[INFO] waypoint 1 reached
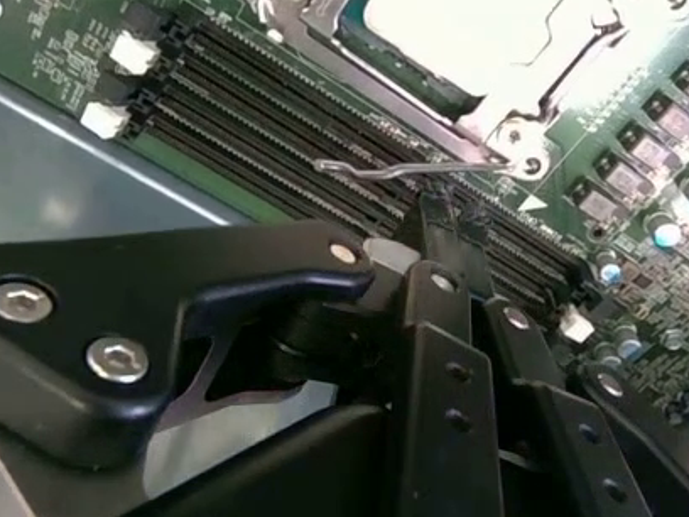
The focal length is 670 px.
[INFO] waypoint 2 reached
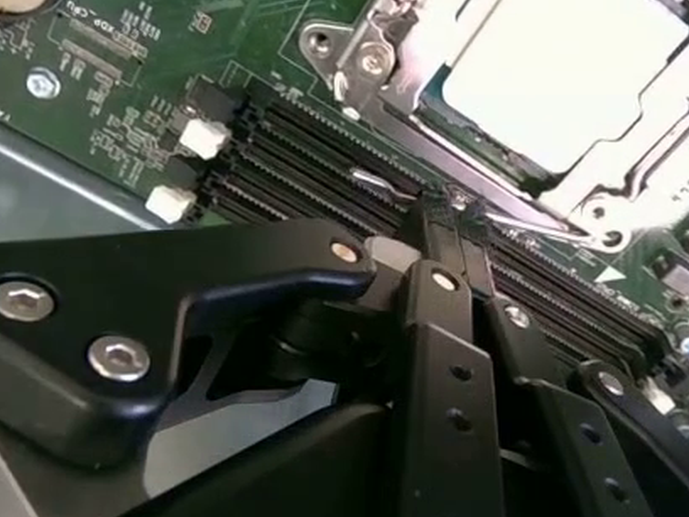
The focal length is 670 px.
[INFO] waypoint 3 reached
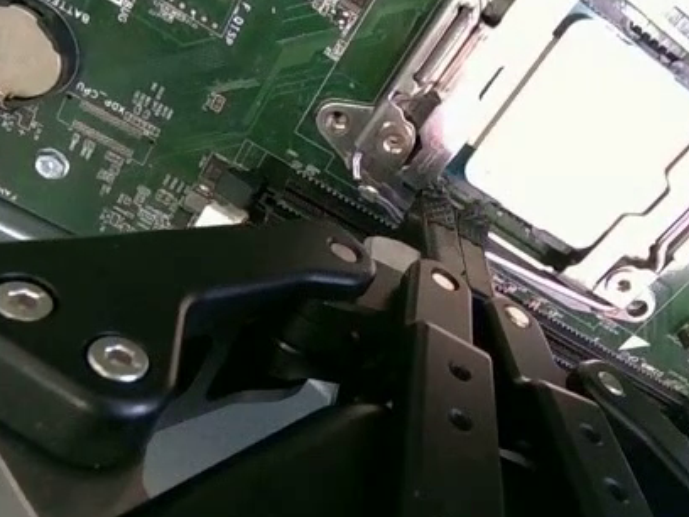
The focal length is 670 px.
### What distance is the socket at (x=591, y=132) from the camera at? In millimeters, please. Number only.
143

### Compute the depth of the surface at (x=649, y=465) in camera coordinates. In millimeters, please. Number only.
97

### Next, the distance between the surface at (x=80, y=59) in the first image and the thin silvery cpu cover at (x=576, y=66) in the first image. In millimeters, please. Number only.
133

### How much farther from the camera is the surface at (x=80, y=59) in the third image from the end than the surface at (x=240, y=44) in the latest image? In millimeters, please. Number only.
39

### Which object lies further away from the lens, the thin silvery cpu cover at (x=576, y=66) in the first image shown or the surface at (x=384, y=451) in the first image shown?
thin silvery cpu cover at (x=576, y=66) in the first image shown

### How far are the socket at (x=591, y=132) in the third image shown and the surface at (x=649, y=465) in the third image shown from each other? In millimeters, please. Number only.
75

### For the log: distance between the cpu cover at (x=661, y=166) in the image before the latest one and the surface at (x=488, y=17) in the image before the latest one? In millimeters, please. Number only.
58

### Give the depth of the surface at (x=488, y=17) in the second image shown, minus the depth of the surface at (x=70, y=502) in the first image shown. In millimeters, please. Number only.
79

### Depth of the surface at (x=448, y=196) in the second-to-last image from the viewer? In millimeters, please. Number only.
178

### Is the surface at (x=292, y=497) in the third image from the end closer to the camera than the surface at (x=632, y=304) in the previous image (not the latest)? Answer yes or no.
yes

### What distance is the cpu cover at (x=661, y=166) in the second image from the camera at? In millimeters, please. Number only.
163

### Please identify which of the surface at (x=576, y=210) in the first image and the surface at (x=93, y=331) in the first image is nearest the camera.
surface at (x=93, y=331) in the first image

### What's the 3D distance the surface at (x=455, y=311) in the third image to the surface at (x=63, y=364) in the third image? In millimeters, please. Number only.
61

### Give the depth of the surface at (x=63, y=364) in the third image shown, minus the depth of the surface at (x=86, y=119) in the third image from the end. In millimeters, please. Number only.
-108

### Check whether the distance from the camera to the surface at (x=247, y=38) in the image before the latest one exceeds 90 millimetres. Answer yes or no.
yes

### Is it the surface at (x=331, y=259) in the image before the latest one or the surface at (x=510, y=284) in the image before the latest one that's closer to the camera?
surface at (x=331, y=259) in the image before the latest one

